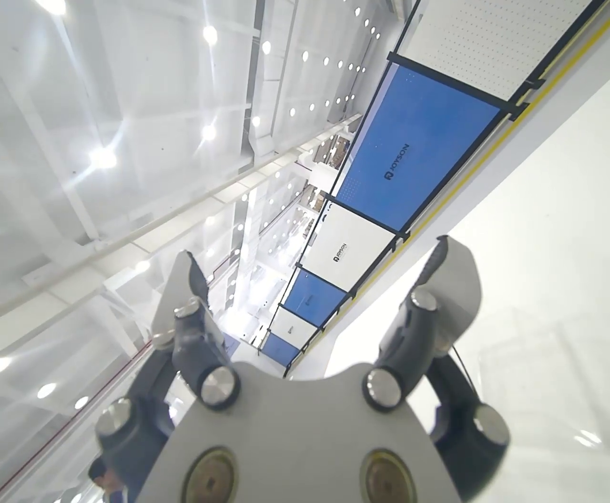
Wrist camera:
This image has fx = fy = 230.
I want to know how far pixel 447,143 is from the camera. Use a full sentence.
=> From where the picture was taken, pixel 447,143 is about 2.01 m away.
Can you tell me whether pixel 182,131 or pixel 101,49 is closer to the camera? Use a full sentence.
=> Of pixel 182,131 and pixel 101,49, the one in front from the camera's view is pixel 101,49.
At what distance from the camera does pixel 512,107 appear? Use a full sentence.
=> In camera coordinates, pixel 512,107 has a depth of 1.65 m.
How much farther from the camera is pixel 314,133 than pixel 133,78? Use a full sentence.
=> Seen from the camera, pixel 314,133 lies further off than pixel 133,78 by about 5.51 m.
